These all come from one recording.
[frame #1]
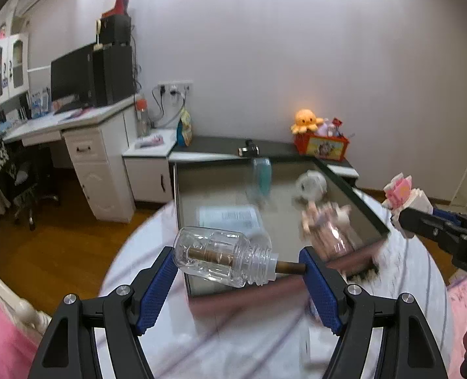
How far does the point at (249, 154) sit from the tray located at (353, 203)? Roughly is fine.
900 millimeters
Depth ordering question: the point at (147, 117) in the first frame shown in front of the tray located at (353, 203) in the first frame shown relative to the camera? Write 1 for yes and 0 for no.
0
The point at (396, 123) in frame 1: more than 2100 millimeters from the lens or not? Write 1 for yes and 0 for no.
0
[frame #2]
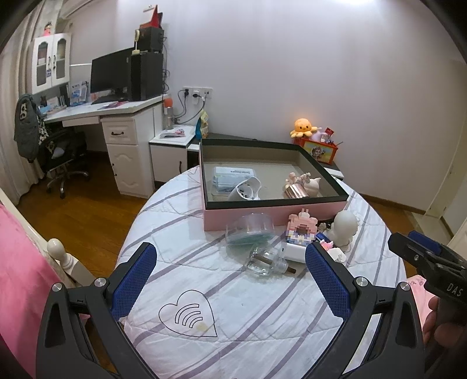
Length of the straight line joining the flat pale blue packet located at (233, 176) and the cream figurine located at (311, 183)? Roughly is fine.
164 millimeters
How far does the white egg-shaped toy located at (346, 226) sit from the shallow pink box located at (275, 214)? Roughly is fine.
125 millimeters
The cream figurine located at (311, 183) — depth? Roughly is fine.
352 millimeters
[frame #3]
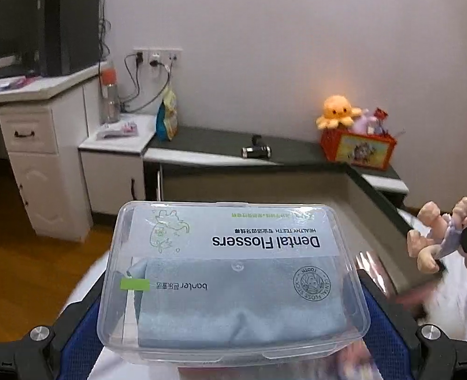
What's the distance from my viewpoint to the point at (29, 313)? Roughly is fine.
847 millimeters
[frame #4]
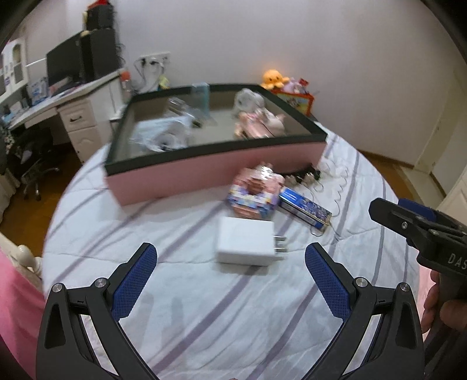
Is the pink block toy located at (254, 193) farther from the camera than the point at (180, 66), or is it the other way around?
the point at (180, 66)
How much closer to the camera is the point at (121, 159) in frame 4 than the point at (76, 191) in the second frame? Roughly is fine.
1070 millimeters
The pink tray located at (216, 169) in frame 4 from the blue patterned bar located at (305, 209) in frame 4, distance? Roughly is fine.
106 millimeters
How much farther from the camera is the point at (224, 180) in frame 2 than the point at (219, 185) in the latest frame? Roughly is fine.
132 millimeters
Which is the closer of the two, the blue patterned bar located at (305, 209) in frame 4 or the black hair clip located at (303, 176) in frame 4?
the blue patterned bar
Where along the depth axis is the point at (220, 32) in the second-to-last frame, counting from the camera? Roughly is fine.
1182 millimeters
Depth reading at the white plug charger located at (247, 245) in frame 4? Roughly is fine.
144 millimeters
